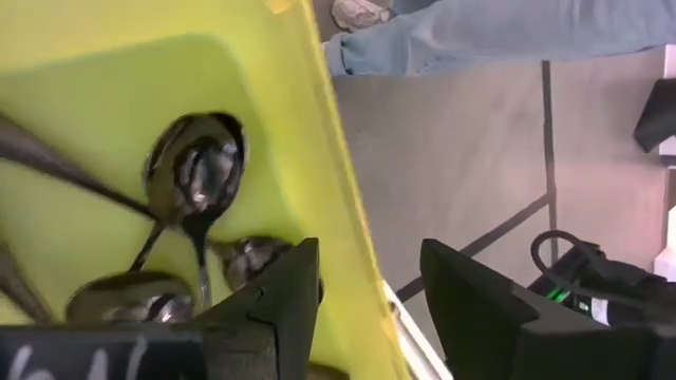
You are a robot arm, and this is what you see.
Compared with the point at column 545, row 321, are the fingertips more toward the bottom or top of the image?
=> top
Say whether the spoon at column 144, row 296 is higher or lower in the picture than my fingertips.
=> lower
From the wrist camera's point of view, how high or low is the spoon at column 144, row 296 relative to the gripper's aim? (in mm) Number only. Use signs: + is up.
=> -30
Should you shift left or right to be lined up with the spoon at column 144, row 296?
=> left
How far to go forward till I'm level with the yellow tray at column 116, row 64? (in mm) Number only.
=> 49
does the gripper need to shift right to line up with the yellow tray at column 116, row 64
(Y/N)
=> N
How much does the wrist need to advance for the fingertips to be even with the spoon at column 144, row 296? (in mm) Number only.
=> 18
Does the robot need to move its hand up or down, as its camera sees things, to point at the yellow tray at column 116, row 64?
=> up
